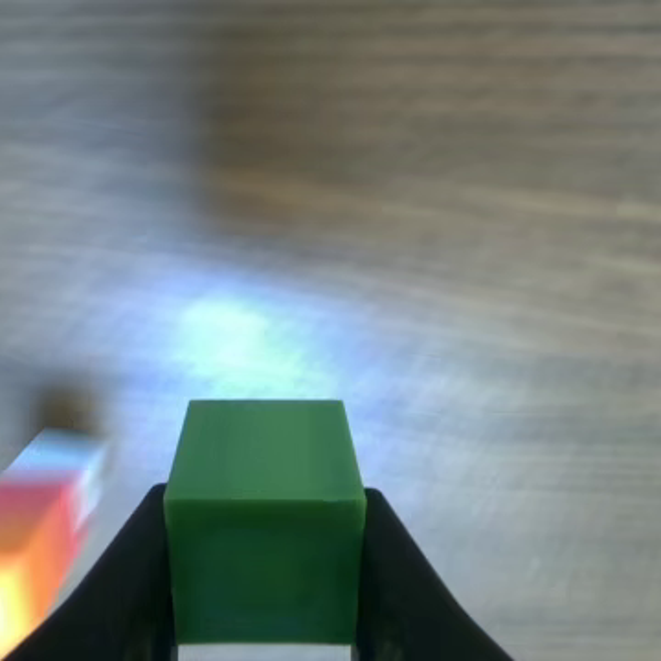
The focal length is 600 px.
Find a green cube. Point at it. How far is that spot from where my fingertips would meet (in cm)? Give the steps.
Where the fingertips would meet: at (263, 521), depth ≈ 9.9 cm
Green cube: at (267, 502), depth ≈ 7.9 cm
Ahead = object depth - fingertip depth = 7.9 - 9.9 = -2.0 cm
Right of the fingertips ≈ 0.0 cm
Down from the fingertips ≈ -0.9 cm
Total distance = √(ahead² + right² + down²) = √((-2.0)² + 0.0² + (-0.9)²) = 2.2 cm
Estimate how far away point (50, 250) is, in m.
0.20
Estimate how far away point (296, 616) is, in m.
0.08
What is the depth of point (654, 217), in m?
0.19
